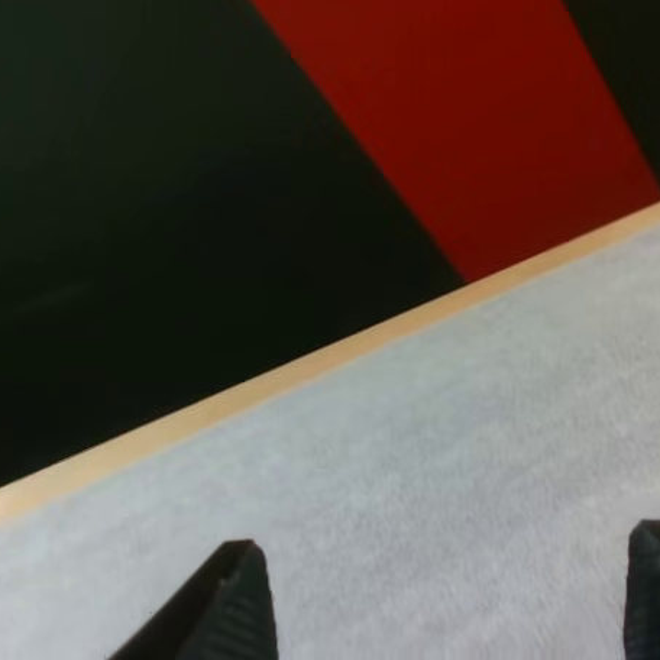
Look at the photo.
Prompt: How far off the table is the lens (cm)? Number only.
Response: 43.4

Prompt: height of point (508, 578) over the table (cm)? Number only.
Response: 0.0

